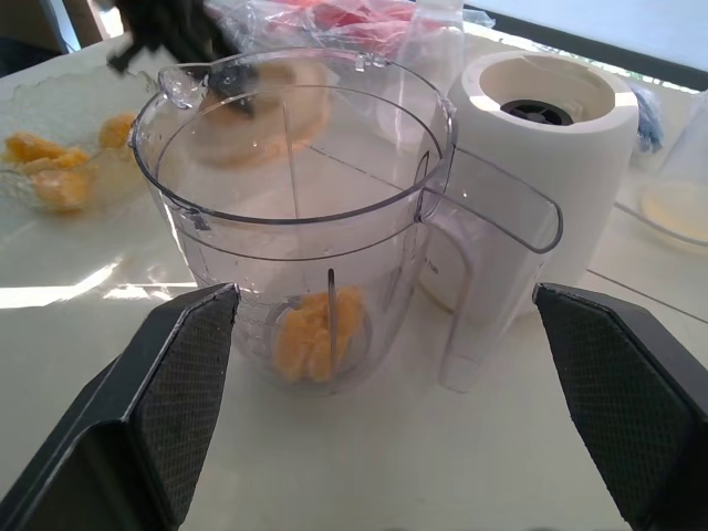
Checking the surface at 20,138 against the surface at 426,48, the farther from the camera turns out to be the surface at 426,48.
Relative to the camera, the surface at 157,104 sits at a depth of 183mm.
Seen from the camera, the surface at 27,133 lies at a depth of 422mm.
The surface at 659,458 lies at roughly 61mm from the camera.
